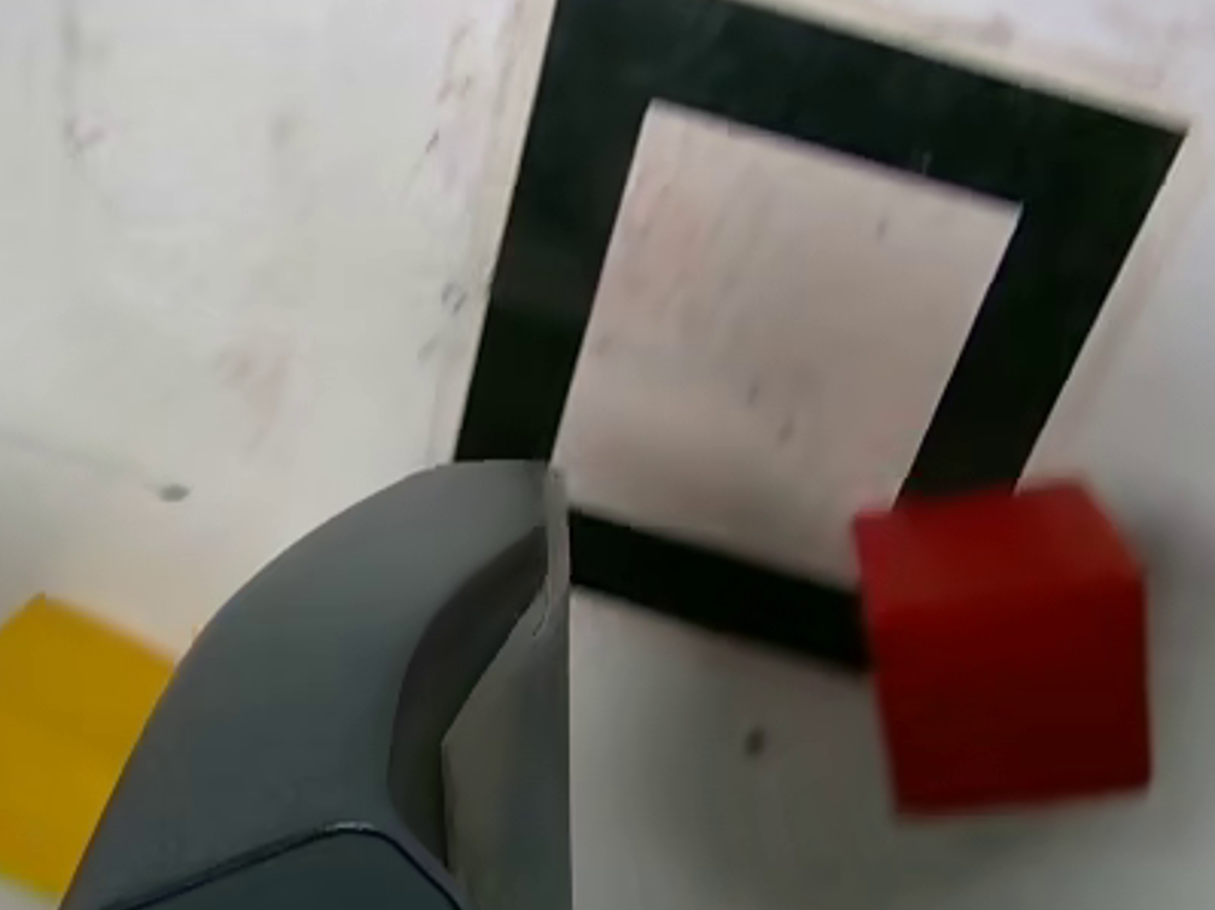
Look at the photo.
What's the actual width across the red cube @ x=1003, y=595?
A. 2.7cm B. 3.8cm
B

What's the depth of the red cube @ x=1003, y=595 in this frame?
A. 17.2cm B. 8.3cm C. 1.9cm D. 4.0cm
A

